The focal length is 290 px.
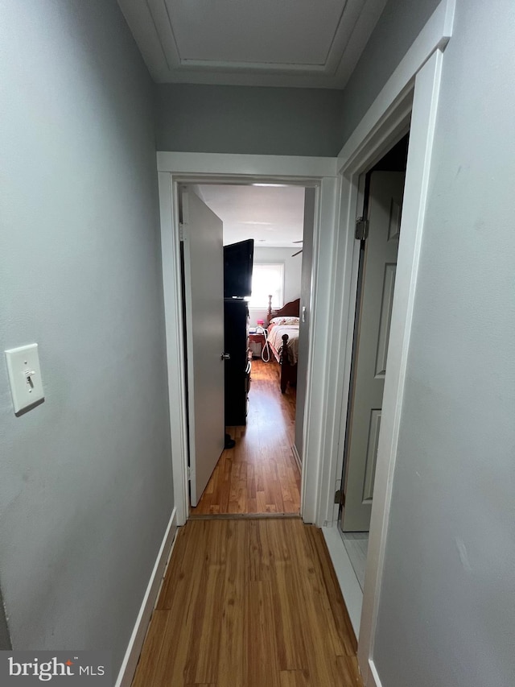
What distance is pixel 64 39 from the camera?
71 cm

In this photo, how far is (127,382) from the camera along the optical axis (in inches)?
42.3

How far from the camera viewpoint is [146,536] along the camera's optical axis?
1.27 m

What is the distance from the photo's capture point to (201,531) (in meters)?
1.75

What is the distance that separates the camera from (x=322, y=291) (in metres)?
1.57

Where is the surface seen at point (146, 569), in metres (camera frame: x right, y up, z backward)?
(-0.48, -0.98, -1.26)

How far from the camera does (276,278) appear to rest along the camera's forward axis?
675 cm

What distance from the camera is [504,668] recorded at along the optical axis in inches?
20.7

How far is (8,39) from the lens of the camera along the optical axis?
0.54m

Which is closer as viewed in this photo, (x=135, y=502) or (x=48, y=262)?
(x=48, y=262)

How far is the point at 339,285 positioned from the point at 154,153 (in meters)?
1.11

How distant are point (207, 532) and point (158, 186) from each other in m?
1.95

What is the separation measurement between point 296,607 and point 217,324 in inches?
68.3

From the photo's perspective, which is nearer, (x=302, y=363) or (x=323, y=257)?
(x=323, y=257)

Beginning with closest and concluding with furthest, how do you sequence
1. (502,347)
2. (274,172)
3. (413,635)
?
(502,347) < (413,635) < (274,172)

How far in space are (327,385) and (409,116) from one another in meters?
1.18

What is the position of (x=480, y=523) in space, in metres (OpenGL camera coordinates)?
(0.45, -0.36, -0.58)

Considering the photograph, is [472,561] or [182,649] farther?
[182,649]

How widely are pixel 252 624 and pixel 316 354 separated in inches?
50.1

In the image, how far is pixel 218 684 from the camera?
3.52 ft

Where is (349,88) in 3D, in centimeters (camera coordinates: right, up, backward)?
(42, 118, -134)

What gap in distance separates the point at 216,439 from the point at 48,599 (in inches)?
67.7

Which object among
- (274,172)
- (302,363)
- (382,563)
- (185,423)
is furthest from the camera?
(302,363)
